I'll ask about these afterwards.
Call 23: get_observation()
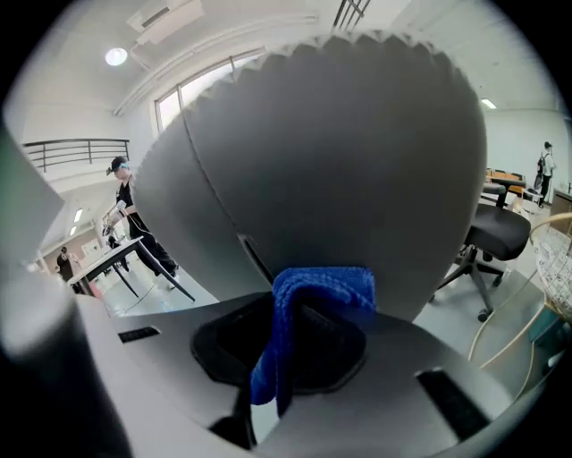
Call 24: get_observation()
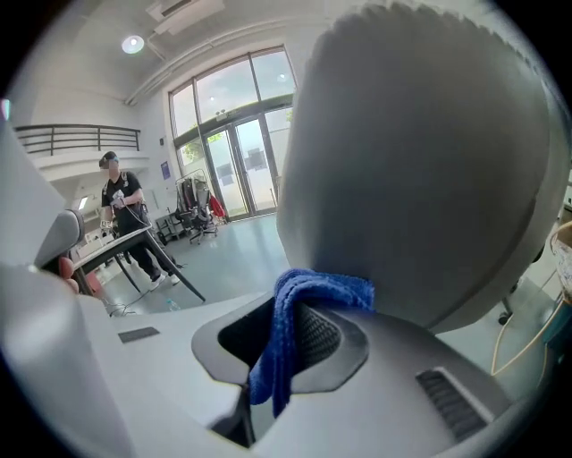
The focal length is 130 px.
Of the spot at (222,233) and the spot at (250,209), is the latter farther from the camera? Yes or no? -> yes
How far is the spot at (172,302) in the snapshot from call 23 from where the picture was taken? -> 1096 millimeters
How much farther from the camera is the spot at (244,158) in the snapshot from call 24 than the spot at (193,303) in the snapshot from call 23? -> 1922 millimeters
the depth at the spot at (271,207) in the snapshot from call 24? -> 3402 millimeters
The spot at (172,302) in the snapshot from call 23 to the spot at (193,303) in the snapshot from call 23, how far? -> 351 millimeters
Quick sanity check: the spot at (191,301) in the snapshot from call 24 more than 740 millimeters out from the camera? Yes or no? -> yes
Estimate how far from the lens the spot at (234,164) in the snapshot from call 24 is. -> 3022 millimeters
